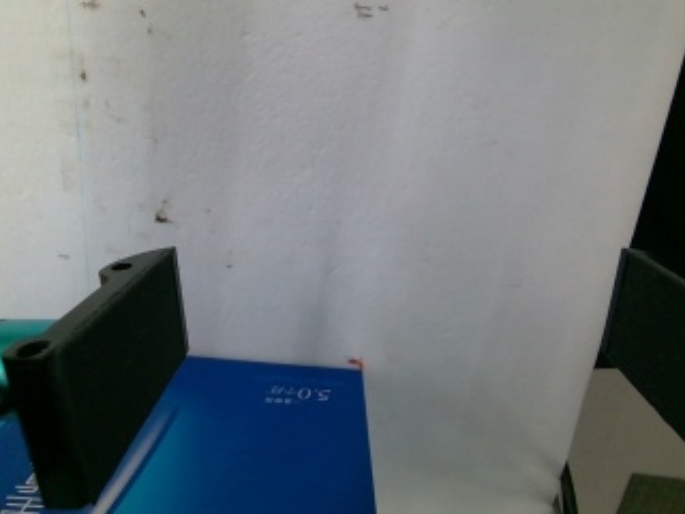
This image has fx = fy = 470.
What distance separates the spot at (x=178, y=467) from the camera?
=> About 188 mm
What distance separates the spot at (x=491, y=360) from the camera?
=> About 278 mm
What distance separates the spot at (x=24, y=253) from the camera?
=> About 250 mm
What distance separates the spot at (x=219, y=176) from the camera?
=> About 241 mm
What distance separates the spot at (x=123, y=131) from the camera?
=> About 233 mm
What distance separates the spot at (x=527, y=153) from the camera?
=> About 240 mm
